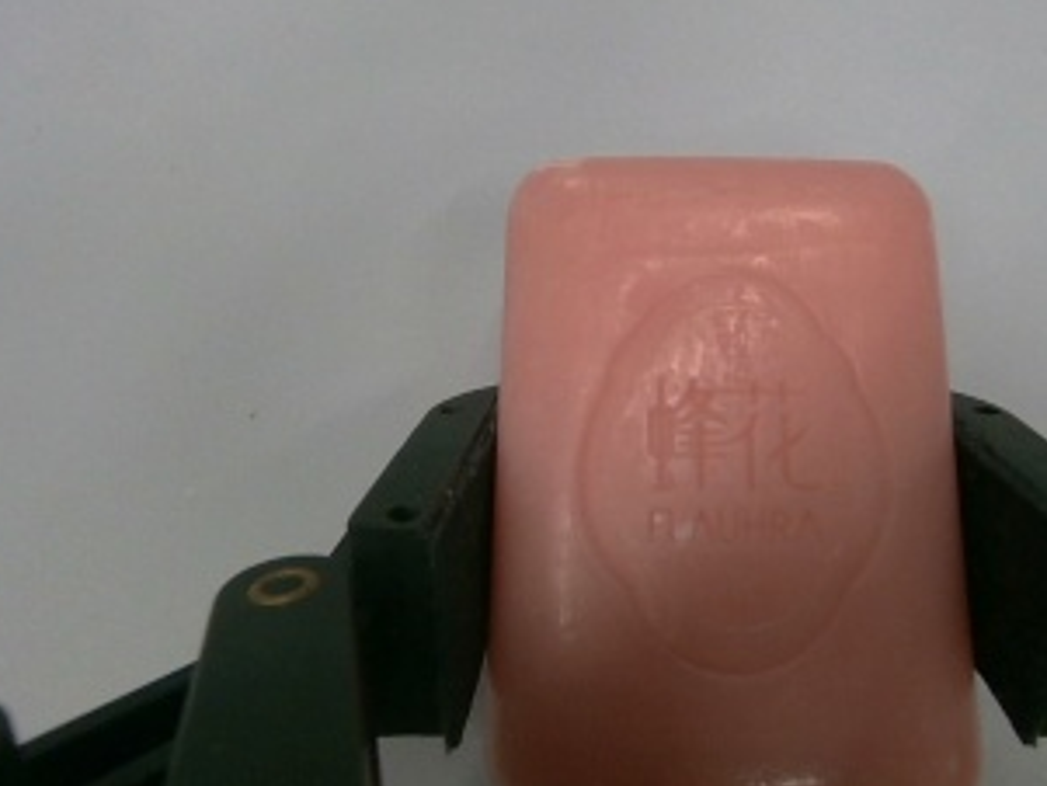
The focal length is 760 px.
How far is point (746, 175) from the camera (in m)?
0.080
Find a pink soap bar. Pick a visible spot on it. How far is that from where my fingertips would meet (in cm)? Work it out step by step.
Where the fingertips would meet: pixel (694, 450), depth ≈ 11.4 cm
Pink soap bar: pixel (735, 662), depth ≈ 7.1 cm
Forward = object depth − fingertip depth = 7.1 − 11.4 = -4.3 cm
Right of the fingertips ≈ 0.0 cm
Down from the fingertips ≈ 1.7 cm
Straight-line distance = √(forward² + right² + down²) = √((-4.3)² + 0.0² + 1.7²) = 4.6 cm
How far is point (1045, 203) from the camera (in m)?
0.118
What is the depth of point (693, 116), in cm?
12.1
